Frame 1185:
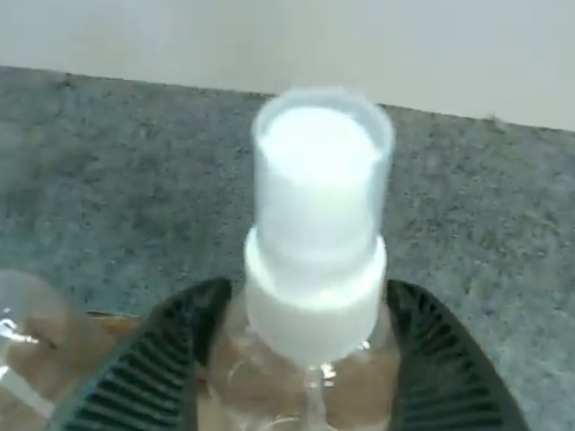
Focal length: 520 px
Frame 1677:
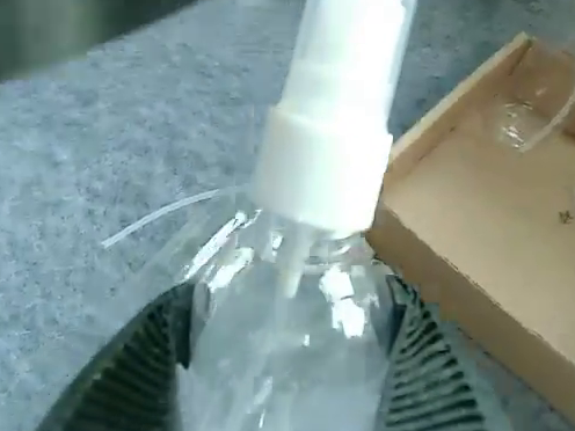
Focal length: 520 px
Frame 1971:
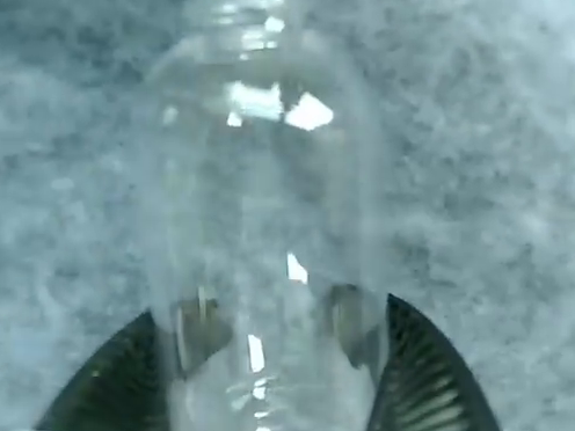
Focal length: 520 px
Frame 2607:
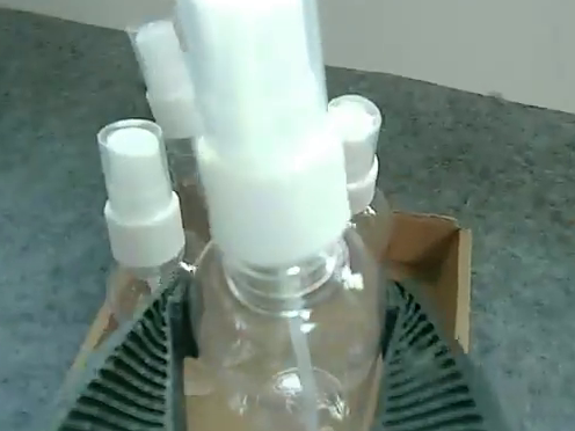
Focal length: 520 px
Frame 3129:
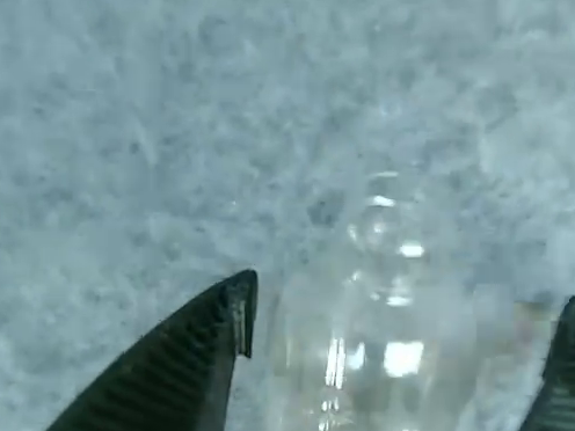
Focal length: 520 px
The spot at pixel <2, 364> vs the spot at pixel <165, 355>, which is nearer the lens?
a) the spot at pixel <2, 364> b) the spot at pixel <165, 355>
b)
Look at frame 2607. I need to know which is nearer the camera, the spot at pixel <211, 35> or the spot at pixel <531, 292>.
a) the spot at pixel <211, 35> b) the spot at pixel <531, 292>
a)
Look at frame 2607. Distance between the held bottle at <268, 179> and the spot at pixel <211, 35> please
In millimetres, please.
20 mm
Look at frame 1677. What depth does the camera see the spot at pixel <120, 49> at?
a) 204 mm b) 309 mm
b)
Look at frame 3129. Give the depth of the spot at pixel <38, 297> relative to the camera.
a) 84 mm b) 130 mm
b)
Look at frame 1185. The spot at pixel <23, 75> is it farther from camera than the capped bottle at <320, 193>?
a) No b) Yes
b)
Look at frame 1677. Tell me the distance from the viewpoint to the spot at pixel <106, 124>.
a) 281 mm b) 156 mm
a)
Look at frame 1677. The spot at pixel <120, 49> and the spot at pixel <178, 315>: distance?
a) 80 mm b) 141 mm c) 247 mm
c)
